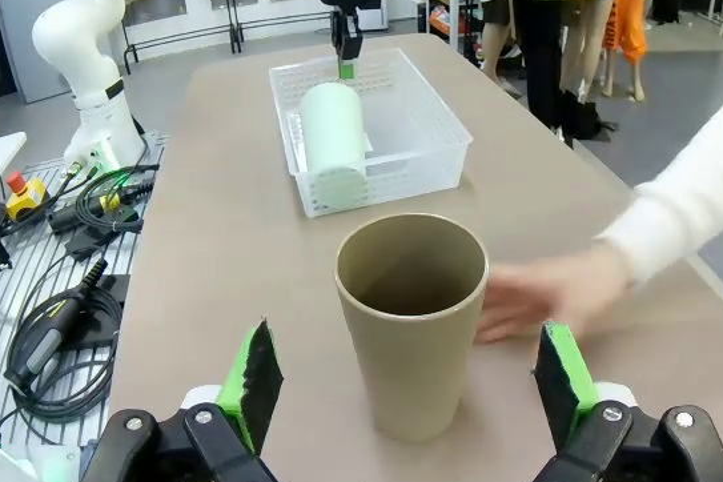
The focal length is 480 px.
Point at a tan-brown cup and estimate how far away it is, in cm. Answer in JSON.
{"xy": [413, 322], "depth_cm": 23.0}
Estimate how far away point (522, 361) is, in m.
0.38
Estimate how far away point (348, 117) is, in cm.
57.3
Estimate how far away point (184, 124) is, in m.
0.78
